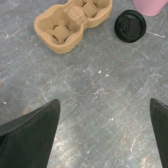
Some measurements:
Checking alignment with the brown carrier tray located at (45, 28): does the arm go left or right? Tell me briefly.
Confirmed: left.
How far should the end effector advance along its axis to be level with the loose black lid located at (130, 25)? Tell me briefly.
Estimated 34.9 cm.
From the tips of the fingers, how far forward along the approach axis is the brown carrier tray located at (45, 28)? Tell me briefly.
28.6 cm or so.
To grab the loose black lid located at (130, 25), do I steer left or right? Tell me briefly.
From what I can see, right.
